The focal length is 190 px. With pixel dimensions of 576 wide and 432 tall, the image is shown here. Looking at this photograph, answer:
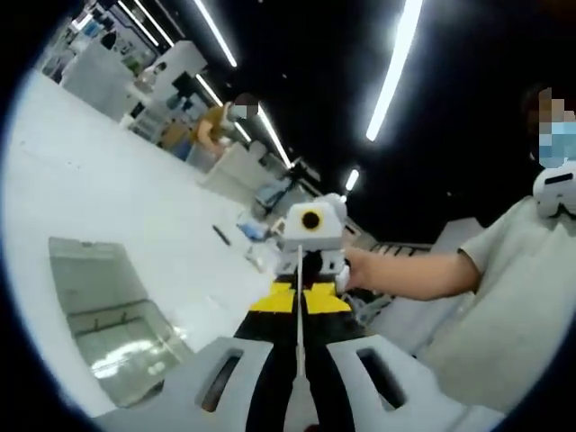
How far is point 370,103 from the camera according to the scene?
254.9cm

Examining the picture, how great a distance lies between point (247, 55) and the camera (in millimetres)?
3045

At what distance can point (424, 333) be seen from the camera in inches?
50.58

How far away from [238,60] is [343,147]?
3.261m

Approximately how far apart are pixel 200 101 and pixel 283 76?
2043 mm

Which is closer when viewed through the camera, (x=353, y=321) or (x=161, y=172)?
(x=353, y=321)

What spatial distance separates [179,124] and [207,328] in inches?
156.52

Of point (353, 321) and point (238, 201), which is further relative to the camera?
point (238, 201)

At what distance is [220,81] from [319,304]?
5.670m

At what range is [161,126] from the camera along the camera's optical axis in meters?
2.226

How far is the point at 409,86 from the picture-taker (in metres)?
1.785

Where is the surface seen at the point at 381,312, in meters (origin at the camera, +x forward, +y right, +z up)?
(2.376, 1.279, -1.571)

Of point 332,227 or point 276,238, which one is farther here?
point 276,238

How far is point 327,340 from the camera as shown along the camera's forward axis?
2.37 inches

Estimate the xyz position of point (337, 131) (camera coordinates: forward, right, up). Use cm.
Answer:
(374.3, 87.3, 162.3)

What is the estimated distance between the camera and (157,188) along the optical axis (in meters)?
0.592

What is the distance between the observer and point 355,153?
3.920 metres
